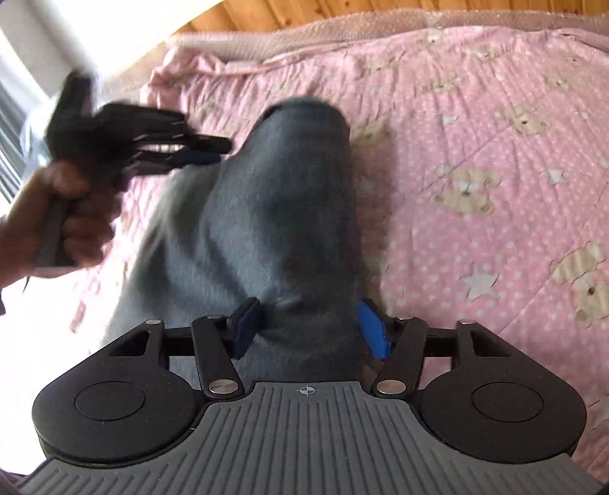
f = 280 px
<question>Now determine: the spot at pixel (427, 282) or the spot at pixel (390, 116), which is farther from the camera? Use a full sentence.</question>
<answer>Comparing the spot at pixel (427, 282) with the spot at pixel (390, 116), the object at greater depth is the spot at pixel (390, 116).</answer>
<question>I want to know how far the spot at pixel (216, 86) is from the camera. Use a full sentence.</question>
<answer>The estimated depth of the spot at pixel (216, 86) from the camera is 48.2 cm.</answer>
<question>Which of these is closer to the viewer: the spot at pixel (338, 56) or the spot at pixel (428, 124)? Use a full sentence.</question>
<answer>Checking the spot at pixel (338, 56) against the spot at pixel (428, 124), the one with less depth is the spot at pixel (428, 124).</answer>
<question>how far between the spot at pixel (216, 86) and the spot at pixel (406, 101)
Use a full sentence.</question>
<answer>The distance from the spot at pixel (216, 86) to the spot at pixel (406, 101) is 39.1 cm.</answer>
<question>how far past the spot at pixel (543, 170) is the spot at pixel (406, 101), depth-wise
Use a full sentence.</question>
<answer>Subtracting the depth of the spot at pixel (543, 170) from that of the spot at pixel (406, 101) gives 12.2 cm.</answer>
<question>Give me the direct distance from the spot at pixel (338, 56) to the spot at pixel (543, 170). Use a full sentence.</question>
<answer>The spot at pixel (543, 170) lies at a distance from the spot at pixel (338, 56) of about 40.5 cm.</answer>
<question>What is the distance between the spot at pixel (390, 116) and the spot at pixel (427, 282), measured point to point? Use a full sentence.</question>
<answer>The distance of the spot at pixel (390, 116) from the spot at pixel (427, 282) is about 19.9 cm.</answer>
